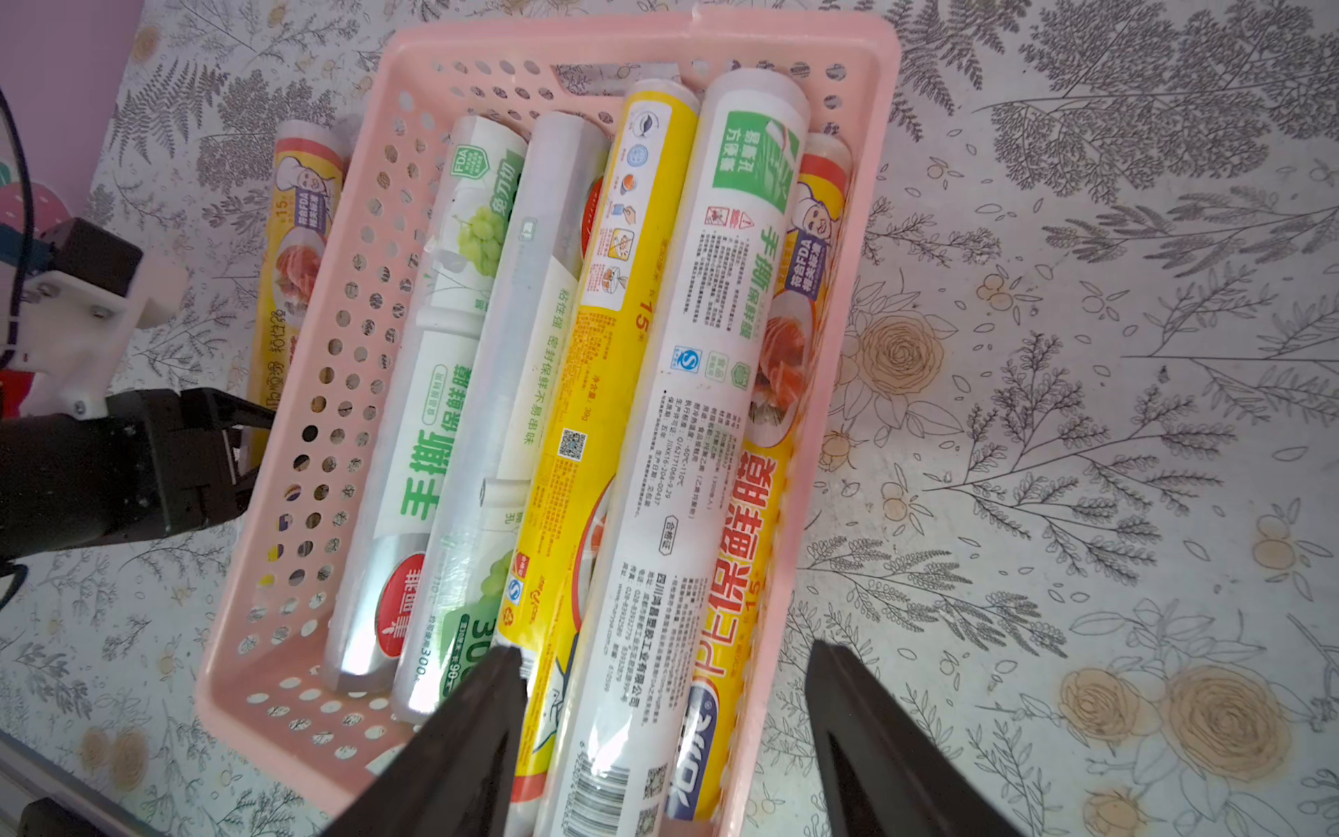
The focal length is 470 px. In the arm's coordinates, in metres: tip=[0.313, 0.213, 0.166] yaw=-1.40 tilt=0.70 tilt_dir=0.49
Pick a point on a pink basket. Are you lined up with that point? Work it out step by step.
Pink basket: pixel (314, 736)
Spot straight below the gripper: (731, 590)
Error right in the image ≈ -0.193 m
Error up in the image ≈ -0.067 m
Image right, in the arm's axes = (cos(yaw), sin(yaw)) = (cos(-1.40), sin(-1.40)) = (0.170, -0.985)
Image up, in the arm's axes = (-sin(yaw), cos(yaw)) = (0.985, 0.170)
Move = error right × image right + error up × image up = -0.193 × (0.170, -0.985) + (-0.067) × (0.985, 0.170) = (-0.099, 0.179) m
Target = tip + move = (0.313, 0.213) + (-0.099, 0.179) = (0.214, 0.392) m
Distance to move = √((-0.099)² + 0.179²) = 0.205 m
Lined up (within 0.02 m)? 0.205 ≥ 0.02, so no
